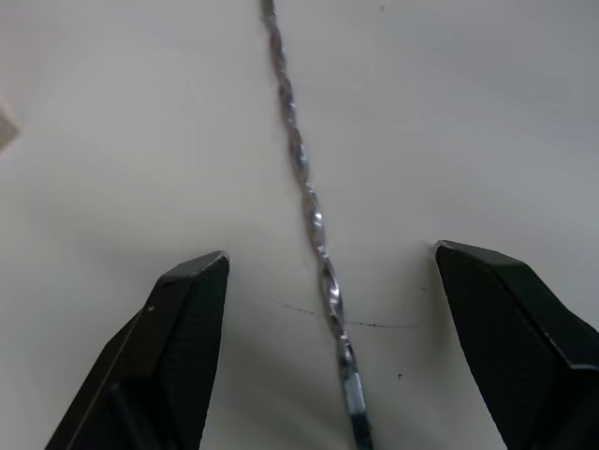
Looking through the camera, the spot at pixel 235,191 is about 11.3 cm away.
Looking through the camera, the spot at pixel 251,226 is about 10.9 cm away.
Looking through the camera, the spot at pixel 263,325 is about 10.0 cm away.
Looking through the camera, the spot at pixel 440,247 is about 10.0 cm away.
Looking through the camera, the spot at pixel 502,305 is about 6.9 cm away.
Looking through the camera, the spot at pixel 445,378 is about 9.3 cm away.
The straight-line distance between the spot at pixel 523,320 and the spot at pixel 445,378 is 3.6 cm.
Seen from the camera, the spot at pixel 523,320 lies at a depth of 6.4 cm.
